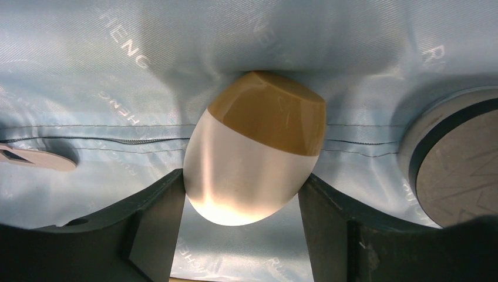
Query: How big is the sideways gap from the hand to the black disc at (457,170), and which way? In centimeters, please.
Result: 8.9 to the right
